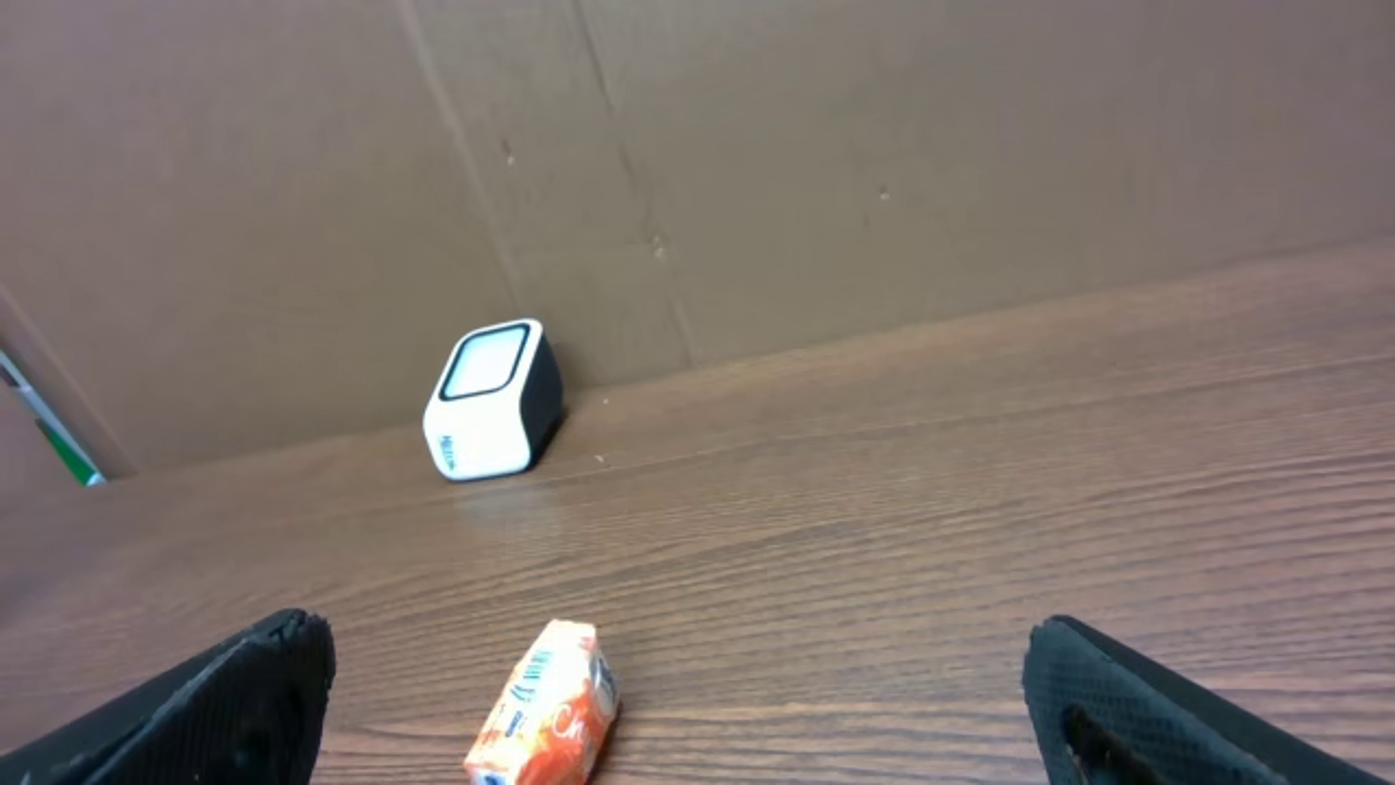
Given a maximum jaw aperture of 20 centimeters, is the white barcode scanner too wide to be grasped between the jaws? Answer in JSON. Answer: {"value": false}
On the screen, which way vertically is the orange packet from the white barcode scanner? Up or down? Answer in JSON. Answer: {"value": "down"}
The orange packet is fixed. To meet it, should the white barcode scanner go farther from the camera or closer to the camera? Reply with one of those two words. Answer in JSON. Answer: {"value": "closer"}
